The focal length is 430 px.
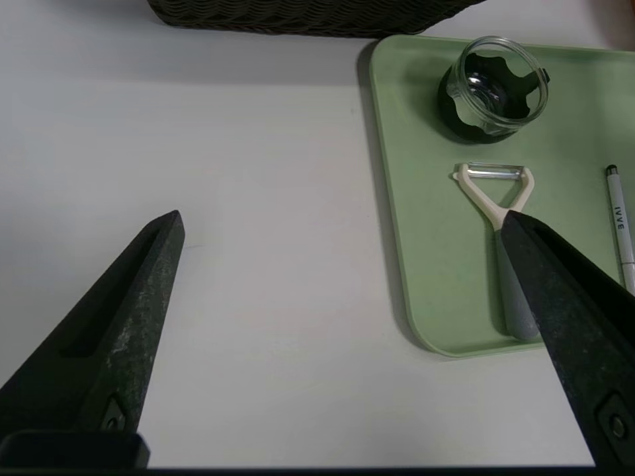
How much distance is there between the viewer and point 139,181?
11.54 inches

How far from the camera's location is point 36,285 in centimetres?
26.1

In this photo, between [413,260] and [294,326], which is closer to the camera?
[294,326]

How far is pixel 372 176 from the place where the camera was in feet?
1.109

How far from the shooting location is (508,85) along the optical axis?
36.4 centimetres

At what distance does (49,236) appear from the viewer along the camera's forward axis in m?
0.270

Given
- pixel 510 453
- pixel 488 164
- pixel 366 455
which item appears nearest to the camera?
pixel 366 455

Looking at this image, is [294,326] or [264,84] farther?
[264,84]

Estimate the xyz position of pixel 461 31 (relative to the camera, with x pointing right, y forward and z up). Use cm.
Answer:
(13.5, 40.0, 19.4)

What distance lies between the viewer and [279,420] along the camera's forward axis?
0.906 feet

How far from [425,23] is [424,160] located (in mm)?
113

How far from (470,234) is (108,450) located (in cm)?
32.5

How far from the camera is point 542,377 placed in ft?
1.079

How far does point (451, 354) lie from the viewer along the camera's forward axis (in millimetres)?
306

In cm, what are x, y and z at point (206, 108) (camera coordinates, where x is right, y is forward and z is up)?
(-8.4, 31.9, 9.8)

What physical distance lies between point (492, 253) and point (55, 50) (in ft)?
1.201

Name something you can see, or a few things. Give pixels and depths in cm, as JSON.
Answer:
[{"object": "cup", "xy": [497, 88], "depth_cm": 36.6}]

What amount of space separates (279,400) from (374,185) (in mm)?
173
